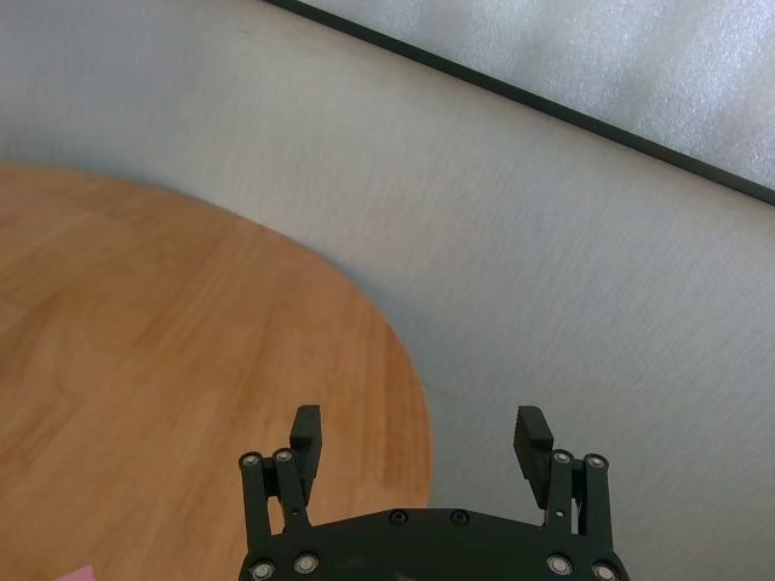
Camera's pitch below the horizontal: 27 deg
